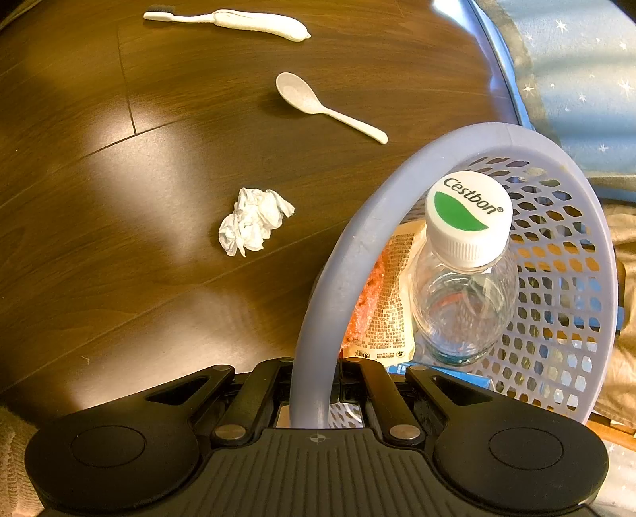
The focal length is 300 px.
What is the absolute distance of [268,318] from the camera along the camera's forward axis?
0.864 ft

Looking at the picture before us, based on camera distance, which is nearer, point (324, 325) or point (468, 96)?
point (324, 325)

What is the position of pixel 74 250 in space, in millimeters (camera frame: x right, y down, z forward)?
(-188, -20, 167)

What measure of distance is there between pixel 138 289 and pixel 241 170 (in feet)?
0.429

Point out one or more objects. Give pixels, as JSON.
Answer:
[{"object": "clear bottle", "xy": [465, 286]}, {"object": "printed wrapper", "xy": [388, 302]}]

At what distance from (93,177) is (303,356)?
0.214m

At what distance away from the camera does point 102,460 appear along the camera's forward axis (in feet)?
0.126

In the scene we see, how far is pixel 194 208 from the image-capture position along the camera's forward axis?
21.8 centimetres

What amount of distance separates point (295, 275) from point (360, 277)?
19.3 cm

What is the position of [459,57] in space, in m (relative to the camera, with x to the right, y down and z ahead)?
(0.273, -0.428, 0.410)

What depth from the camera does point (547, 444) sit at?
42mm

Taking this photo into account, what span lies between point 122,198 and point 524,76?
827mm

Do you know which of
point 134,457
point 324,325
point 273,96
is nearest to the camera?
point 134,457

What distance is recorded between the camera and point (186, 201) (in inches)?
8.41

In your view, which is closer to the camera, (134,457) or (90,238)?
(134,457)

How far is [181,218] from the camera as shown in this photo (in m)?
0.214

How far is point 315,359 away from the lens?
8.4cm

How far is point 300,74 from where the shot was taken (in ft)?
0.825
